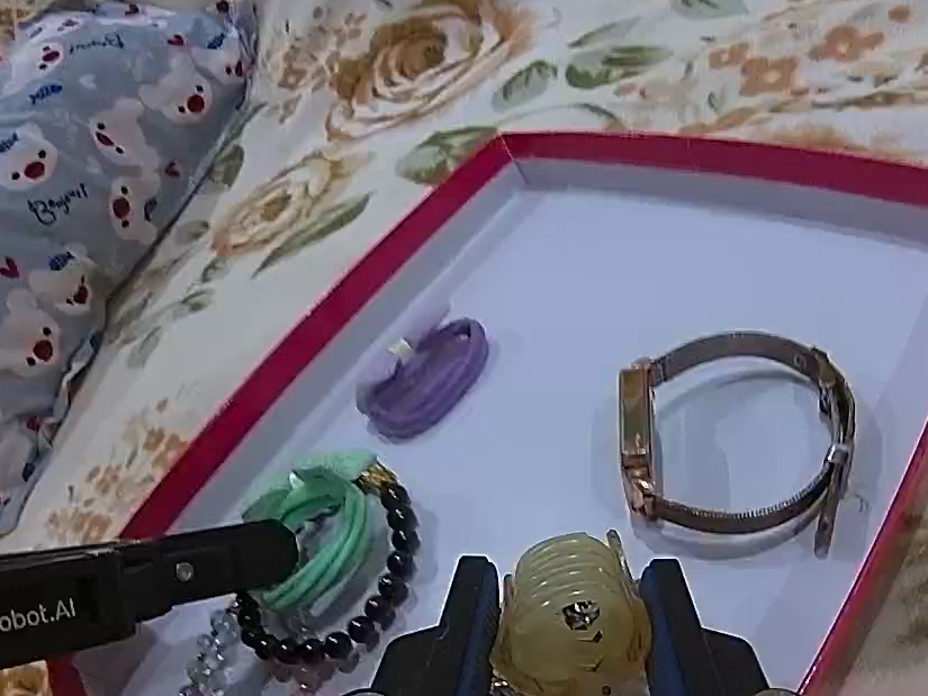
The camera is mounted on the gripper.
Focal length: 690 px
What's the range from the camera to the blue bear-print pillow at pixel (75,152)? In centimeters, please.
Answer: 46.8 centimeters.
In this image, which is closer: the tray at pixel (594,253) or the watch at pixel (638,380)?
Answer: The watch.
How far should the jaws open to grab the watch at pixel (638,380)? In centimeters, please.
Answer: 5.7 centimeters.
